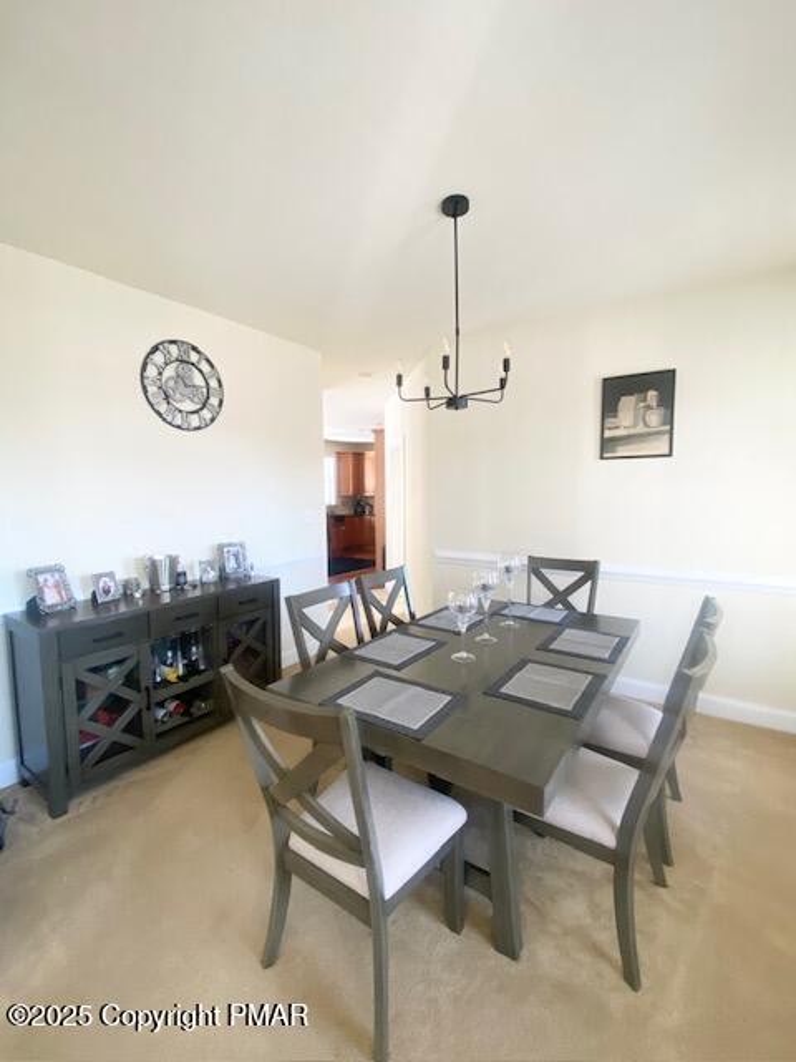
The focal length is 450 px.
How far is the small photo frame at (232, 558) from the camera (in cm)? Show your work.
Opposite edges: (233, 541), (233, 579)
Physical span ~ 25.7 cm
Span in the image = 579 - 541 = 38 px
Depth = focal length * physical span / span in the image = 450 * 25.7 / 38 = 304.3 cm
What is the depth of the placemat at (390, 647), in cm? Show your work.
Opposite edges: (351, 653), (440, 641)
Physical span ~ 37.8 cm
Span in the image = sqrt((440 - 351)**2 + (653 - 641)**2) = 90 px
Depth = focal length * physical span / span in the image = 450 * 37.8 / 90 = 189.0 cm
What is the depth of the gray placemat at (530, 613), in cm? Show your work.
Opposite edges: (501, 608), (565, 617)
Physical span ~ 33.7 cm
Span in the image = sqrt((565 - 501)**2 + (617 - 608)**2) = 65 px
Depth = focal length * physical span / span in the image = 450 * 33.7 / 65 = 233.3 cm
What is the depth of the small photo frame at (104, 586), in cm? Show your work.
Opposite edges: (105, 571), (105, 604)
Physical span ~ 17.3 cm
Span in the image = 604 - 571 = 33 px
Depth = focal length * physical span / span in the image = 450 * 17.3 / 33 = 235.9 cm
